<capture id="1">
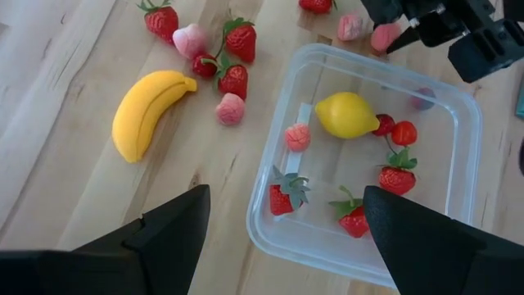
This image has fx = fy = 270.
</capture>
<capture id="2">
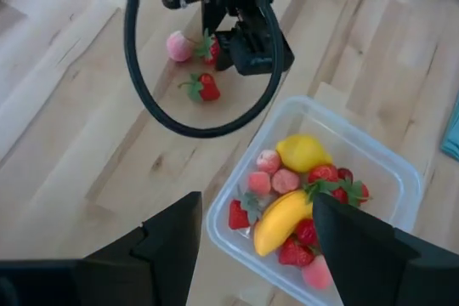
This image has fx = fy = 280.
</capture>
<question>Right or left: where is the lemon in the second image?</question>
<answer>right</answer>
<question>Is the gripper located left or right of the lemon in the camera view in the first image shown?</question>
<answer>left</answer>
